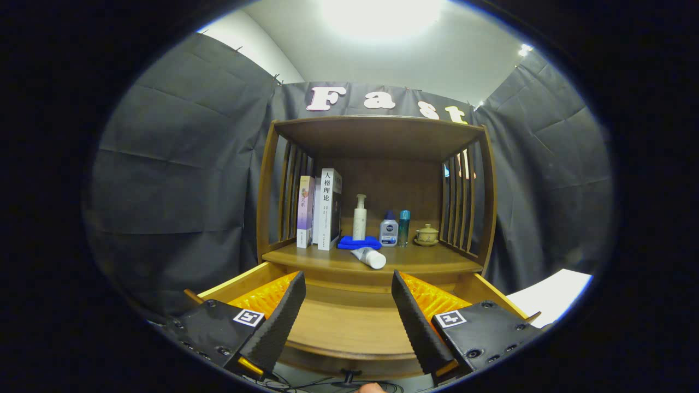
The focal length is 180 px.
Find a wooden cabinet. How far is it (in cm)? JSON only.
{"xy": [376, 136], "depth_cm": 48.4}
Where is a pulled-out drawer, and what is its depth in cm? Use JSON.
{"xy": [349, 327], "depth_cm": 27.2}
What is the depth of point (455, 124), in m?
0.355
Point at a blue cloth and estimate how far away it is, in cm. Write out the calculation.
Position in the image: (347, 243)
Opposite edges: (339, 242), (379, 242)
Apparent span = 379 - 339 = 40 px
True span ≈ 12.6 cm
Distance = focal length × true span / apparent span = 180 × 12.6 / 40 = 56.7 cm
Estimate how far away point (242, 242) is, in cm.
83.2
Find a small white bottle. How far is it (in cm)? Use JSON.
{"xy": [388, 230], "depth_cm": 58.0}
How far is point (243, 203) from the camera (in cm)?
85.8
